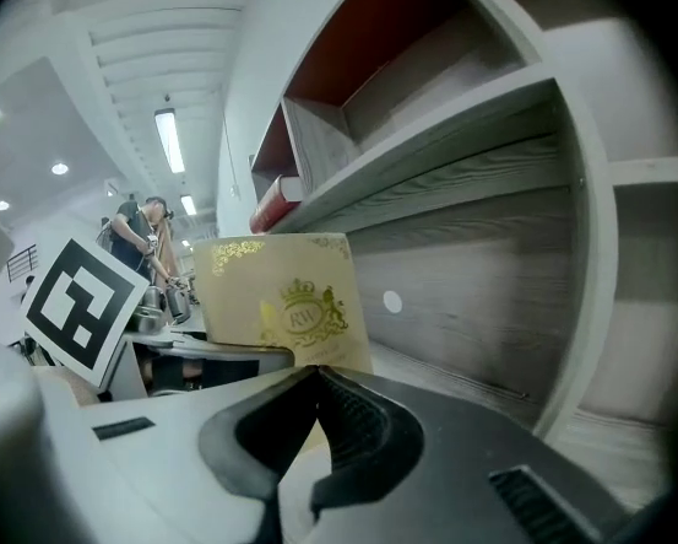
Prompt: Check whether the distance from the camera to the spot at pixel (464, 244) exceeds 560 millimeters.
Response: No

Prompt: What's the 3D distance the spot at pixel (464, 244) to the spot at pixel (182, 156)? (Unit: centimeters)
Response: 273.1 centimeters

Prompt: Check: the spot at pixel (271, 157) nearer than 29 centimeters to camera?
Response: No

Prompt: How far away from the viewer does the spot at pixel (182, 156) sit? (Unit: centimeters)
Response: 153.6 centimeters

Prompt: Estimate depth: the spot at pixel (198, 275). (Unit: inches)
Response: 4.9 inches

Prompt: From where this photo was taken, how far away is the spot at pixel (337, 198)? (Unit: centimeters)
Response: 28.7 centimeters

